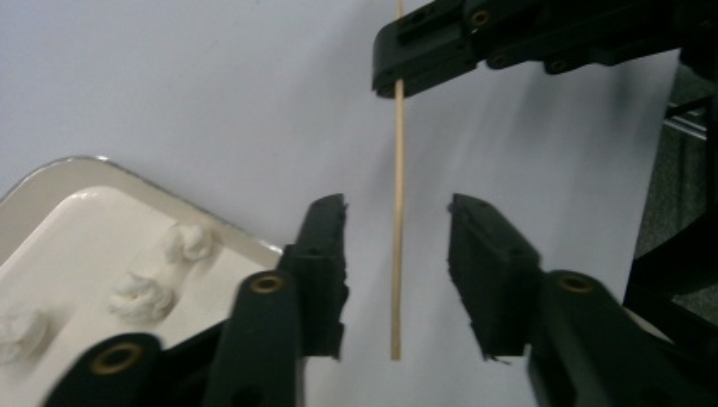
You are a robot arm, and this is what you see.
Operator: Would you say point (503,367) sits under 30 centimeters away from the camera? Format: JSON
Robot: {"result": true}
